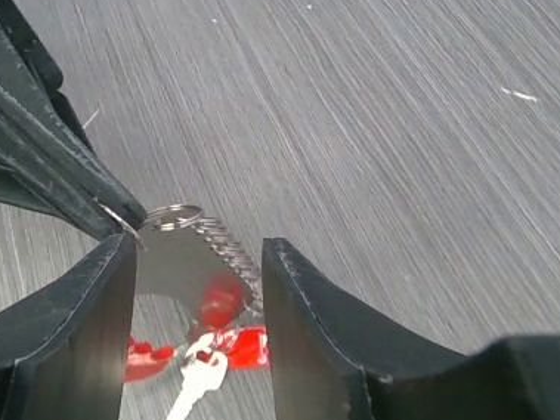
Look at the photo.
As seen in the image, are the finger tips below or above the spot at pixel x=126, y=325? above
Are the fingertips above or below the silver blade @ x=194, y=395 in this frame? above
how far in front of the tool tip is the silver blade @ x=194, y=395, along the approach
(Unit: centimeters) 3.2 cm
